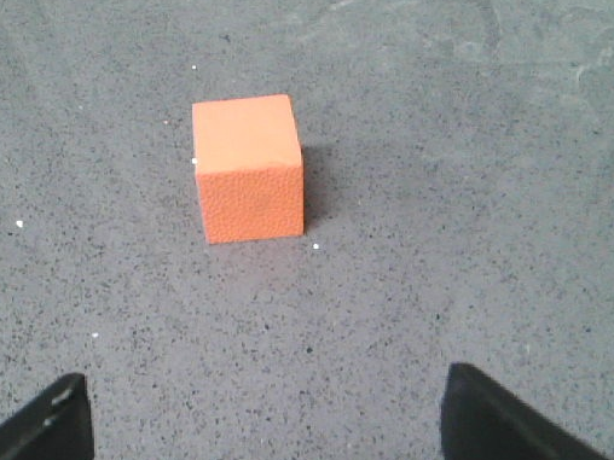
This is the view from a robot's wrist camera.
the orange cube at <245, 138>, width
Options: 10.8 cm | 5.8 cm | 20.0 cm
5.8 cm

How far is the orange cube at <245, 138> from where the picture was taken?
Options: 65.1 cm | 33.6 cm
33.6 cm

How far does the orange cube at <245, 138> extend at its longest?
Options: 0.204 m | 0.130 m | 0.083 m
0.083 m

